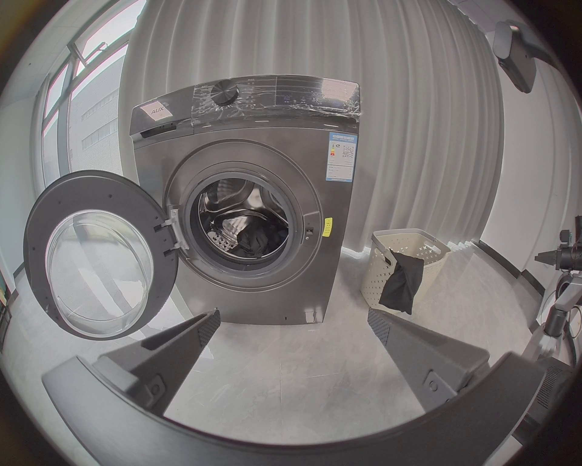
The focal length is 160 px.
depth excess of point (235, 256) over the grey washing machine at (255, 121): 25.3 cm
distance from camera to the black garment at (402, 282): 47.7 cm
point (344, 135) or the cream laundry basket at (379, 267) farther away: the cream laundry basket at (379, 267)
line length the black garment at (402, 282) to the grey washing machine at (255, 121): 65.9 cm
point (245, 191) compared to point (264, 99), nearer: point (264, 99)
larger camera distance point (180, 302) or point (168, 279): point (180, 302)
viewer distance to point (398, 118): 71.1 cm
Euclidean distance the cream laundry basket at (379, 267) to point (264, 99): 70.7 cm
